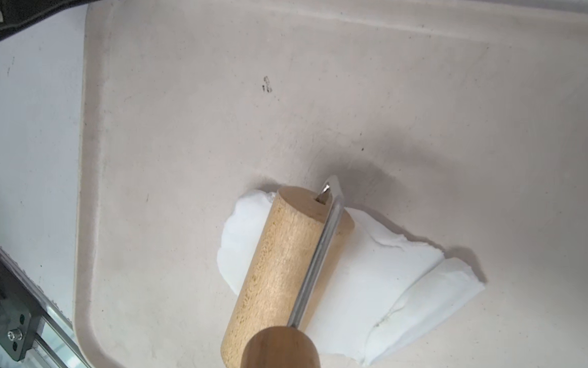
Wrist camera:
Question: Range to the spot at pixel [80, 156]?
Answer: 9.4 inches.

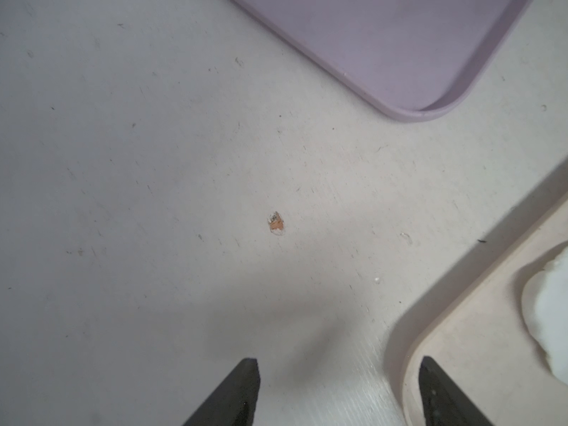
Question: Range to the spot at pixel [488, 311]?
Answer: 4.7 inches.

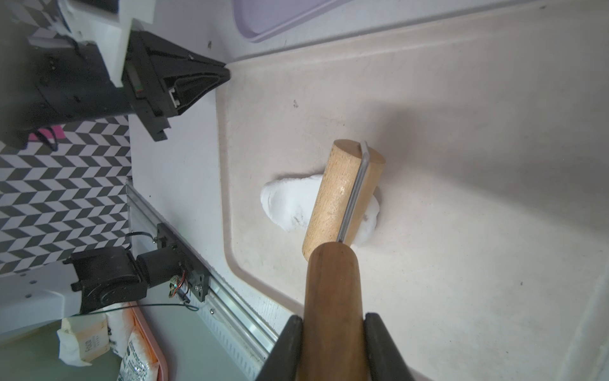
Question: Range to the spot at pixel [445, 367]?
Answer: 6.7 inches.

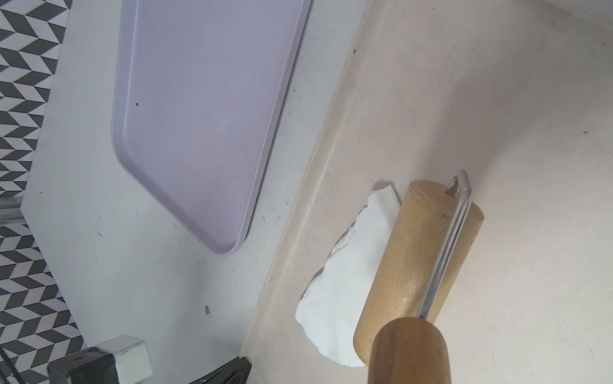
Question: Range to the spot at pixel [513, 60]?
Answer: 7.0 inches.

